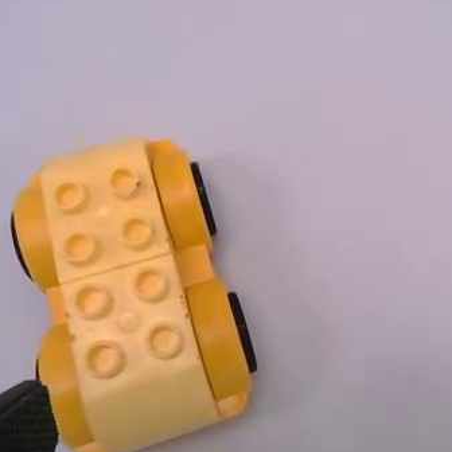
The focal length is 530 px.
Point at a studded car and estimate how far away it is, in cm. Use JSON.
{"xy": [131, 288], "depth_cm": 14.6}
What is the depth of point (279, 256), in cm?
19.4
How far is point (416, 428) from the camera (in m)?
0.176
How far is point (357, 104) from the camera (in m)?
0.220
